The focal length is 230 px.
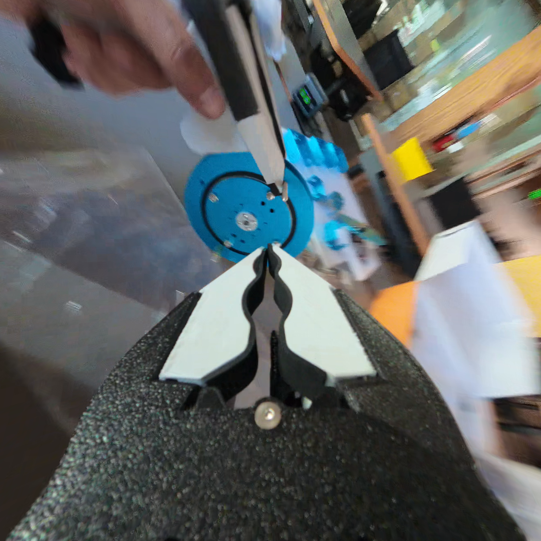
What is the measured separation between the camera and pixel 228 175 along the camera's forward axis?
18.3 centimetres

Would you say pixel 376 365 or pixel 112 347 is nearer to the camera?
pixel 376 365

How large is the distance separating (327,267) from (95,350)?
1.162 feet

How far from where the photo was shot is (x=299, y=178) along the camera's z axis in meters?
0.181

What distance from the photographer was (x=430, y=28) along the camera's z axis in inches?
123.26

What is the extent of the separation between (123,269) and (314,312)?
193 mm

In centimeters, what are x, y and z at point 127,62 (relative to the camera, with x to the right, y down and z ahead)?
(-8.0, -11.6, 12.6)

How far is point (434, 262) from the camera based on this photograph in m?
0.533

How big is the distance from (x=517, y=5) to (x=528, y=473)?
16.054ft

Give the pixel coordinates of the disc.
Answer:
[248, 210]

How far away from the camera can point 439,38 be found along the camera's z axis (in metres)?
3.115

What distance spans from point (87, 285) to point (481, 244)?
870 mm

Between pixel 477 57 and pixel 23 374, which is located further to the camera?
pixel 477 57

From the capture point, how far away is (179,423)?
5.0 centimetres

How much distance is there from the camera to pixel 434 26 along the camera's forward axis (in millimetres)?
3111

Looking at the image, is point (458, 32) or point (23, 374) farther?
point (458, 32)

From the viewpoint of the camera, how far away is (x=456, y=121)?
1.923 metres

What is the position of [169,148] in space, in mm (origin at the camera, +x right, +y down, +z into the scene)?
(-124, -150, 280)
